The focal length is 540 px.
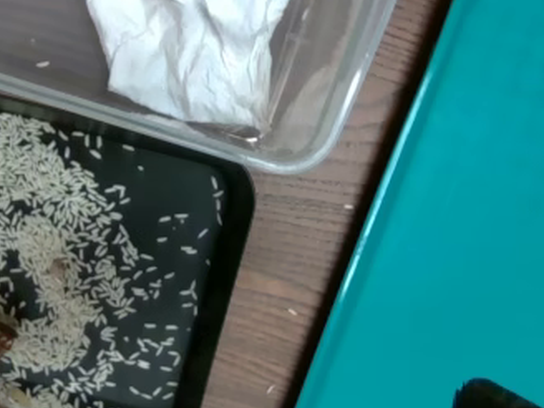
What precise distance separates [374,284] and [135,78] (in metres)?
0.17

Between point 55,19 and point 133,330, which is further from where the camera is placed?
point 133,330

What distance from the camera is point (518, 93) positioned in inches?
12.58

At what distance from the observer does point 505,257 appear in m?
0.33

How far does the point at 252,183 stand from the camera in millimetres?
302

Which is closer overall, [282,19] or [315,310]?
[282,19]

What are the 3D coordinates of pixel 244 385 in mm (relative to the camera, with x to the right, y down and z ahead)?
(-17, 107, 316)

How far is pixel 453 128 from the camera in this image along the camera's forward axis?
31.6 centimetres

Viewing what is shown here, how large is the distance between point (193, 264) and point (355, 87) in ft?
0.43

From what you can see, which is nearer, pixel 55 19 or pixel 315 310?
pixel 55 19

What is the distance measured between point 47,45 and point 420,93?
7.86 inches

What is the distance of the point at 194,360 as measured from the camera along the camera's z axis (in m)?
0.31

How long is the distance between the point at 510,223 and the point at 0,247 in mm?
288

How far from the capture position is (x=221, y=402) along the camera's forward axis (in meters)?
0.32

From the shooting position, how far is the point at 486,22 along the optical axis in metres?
0.31

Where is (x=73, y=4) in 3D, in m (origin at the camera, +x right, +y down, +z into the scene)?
(-0.105, -0.106, 0.275)

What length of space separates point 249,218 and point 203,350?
0.265 feet

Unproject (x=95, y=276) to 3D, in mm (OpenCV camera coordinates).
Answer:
(-99, 40, 291)

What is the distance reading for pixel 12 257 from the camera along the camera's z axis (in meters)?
0.28

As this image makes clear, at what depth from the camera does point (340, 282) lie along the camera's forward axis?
0.32 m

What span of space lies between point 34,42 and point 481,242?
0.27 meters
